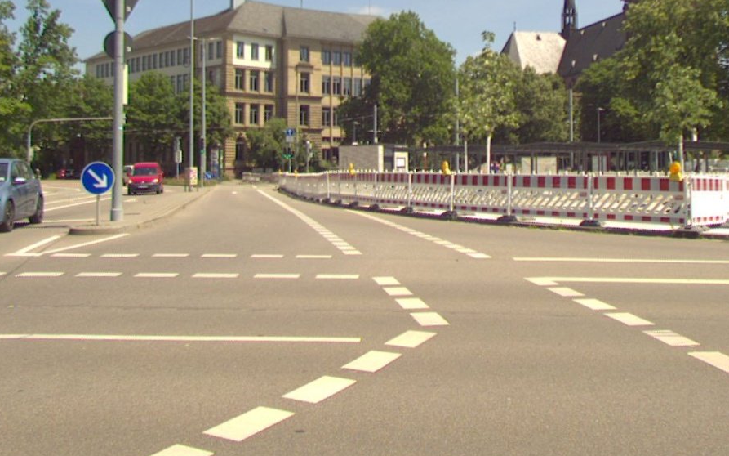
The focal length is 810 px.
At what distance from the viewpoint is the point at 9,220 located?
16372mm

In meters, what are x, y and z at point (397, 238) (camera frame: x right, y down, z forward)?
(0.59, 0.15, 14.73)

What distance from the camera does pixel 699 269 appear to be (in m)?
10.2

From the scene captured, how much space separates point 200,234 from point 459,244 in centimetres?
479

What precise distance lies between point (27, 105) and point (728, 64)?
61521 millimetres

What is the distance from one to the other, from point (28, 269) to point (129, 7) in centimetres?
776

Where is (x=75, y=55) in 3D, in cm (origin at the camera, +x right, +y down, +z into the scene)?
(-2404, -1397, 6698)

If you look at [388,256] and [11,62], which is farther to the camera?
[11,62]

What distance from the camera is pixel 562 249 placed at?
1260cm

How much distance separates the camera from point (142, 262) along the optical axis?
10.9m

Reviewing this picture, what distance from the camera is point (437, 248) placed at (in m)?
12.8

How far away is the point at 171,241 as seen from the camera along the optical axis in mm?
13704

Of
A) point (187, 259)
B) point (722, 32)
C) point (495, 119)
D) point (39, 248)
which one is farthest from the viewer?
point (722, 32)

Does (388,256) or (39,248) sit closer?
(388,256)

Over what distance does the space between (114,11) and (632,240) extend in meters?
10.9

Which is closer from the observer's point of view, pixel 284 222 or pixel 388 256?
pixel 388 256

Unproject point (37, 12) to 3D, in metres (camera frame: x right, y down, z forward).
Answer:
(-26.88, -17.18, 65.79)

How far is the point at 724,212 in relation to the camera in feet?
56.2

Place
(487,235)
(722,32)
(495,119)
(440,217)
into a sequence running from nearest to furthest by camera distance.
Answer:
(487,235) < (440,217) < (495,119) < (722,32)

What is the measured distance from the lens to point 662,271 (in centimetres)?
1005

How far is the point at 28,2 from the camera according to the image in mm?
65457

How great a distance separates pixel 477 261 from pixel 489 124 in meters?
17.4

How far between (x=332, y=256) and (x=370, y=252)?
0.73 m
